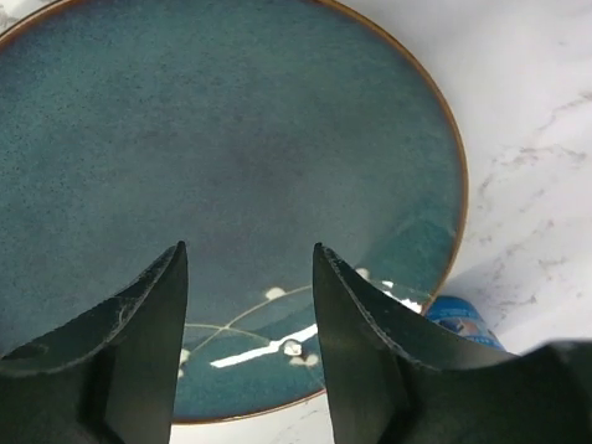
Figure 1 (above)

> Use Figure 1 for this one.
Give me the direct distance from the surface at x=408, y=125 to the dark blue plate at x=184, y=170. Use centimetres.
Approximately 8.9 cm.
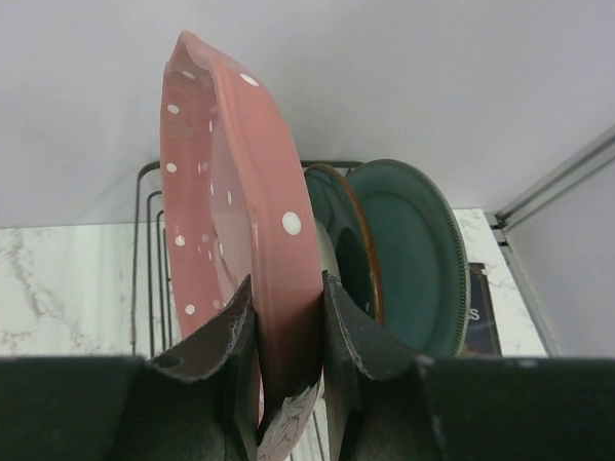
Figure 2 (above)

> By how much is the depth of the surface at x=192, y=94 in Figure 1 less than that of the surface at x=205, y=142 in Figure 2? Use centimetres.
5.9 cm.
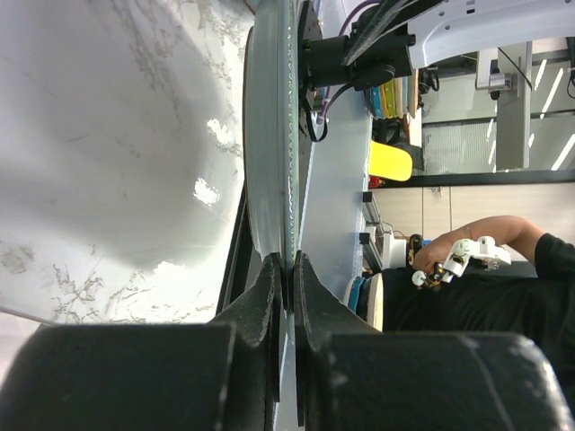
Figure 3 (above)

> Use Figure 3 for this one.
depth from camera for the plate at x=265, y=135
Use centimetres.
Approximately 12.8 cm.
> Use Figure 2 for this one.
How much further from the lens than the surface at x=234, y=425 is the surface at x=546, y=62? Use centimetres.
Approximately 28.7 cm.
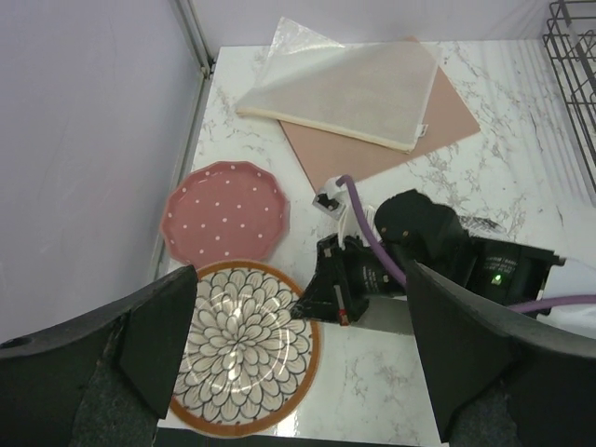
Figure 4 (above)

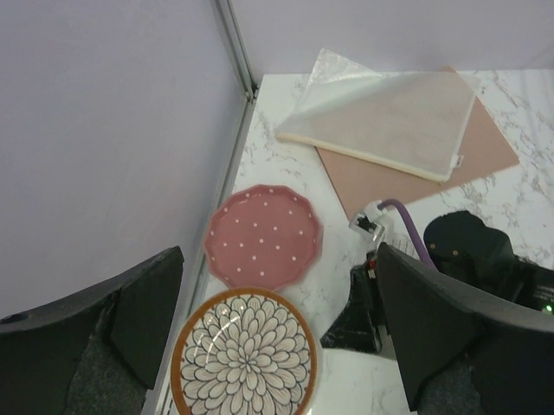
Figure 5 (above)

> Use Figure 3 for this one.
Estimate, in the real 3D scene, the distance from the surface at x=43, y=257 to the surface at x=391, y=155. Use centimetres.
Approximately 321.5 cm.
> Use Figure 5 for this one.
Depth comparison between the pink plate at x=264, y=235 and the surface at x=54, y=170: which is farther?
The pink plate at x=264, y=235.
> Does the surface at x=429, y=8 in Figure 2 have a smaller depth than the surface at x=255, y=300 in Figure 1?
No.
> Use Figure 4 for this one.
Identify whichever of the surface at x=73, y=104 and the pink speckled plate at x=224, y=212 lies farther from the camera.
The pink speckled plate at x=224, y=212.
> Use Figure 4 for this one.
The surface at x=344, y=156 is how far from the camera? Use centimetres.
Approximately 60.9 cm.
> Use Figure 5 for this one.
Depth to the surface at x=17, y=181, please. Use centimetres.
Approximately 29.1 cm.
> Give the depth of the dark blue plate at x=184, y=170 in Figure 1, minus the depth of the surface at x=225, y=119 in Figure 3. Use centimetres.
-12.3 cm.
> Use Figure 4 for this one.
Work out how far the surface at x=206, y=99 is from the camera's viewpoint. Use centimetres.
Approximately 72.5 cm.
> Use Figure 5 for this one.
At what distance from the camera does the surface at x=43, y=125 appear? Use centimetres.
Approximately 31.1 cm.
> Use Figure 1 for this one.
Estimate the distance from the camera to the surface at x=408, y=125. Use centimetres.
Approximately 18.5 cm.
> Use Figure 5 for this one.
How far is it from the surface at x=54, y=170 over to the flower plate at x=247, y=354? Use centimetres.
Approximately 34.3 cm.
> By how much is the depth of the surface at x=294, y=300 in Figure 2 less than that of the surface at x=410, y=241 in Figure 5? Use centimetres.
39.9 cm.
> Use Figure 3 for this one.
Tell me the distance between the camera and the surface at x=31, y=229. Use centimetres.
Approximately 16.1 cm.
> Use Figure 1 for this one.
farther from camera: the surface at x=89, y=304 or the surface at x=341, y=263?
The surface at x=89, y=304.
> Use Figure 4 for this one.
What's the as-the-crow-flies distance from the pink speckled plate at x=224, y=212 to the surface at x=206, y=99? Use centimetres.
Approximately 28.6 cm.
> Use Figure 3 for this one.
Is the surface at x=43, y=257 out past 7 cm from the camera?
Yes.
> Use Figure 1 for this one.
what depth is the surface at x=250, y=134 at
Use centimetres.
Approximately 18.9 cm.
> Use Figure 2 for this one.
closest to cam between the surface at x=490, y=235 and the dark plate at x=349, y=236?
The dark plate at x=349, y=236.
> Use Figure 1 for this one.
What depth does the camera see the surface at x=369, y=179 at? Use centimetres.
Approximately 20.6 cm.
